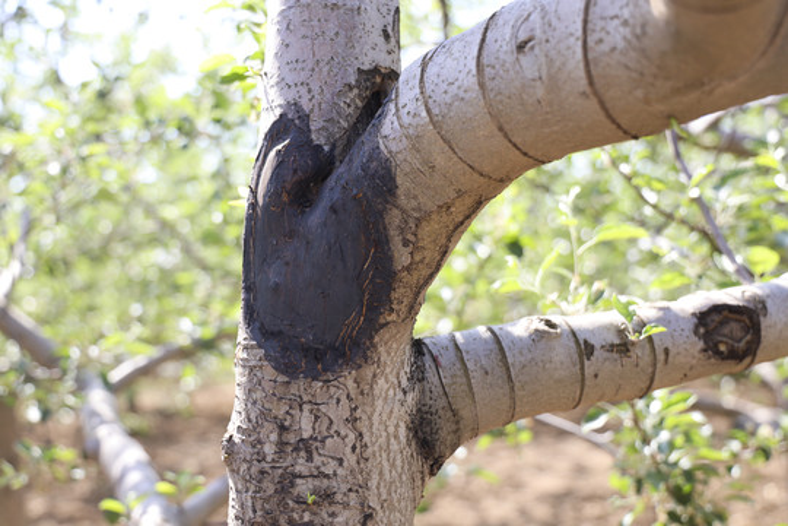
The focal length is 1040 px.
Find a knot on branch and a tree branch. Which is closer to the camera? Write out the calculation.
Knot on branch: pixel (728, 332), depth: about 64.5 cm
Tree branch: pixel (708, 215), depth: about 81.6 cm
Compare the depths: 64.5 < 81.6
Closer: knot on branch
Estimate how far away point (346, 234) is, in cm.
57.0
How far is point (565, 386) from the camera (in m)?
0.63
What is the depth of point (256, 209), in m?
0.59
